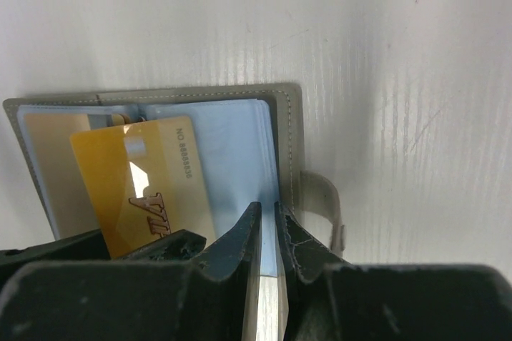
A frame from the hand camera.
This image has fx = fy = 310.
Which half of a non-mirrored copy of this photo contains the gold VIP credit card at column 138, row 160, left or right? Answer: left
If this photo were flipped top-to-bottom, would the grey wallet at column 308, row 192 appear to the left or right of the gold VIP credit card at column 138, row 160? Answer: right
